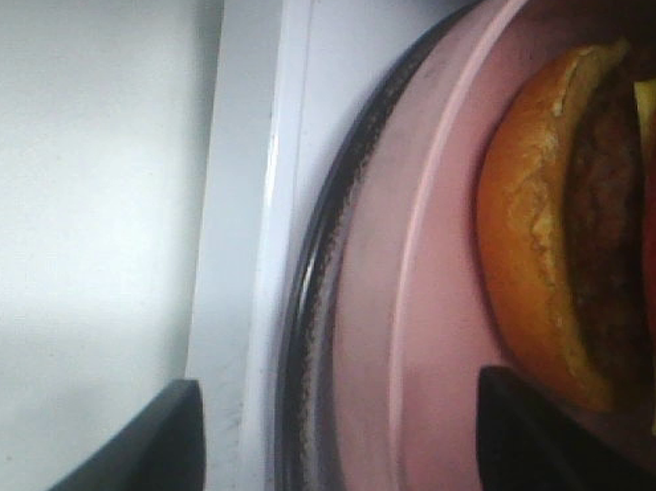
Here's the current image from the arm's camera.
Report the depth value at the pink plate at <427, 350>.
around 173 millimeters
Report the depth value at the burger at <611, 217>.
around 154 millimeters
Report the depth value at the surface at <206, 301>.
around 162 millimeters
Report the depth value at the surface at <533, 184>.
around 161 millimeters
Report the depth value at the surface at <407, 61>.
around 162 millimeters
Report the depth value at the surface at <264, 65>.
around 153 millimeters
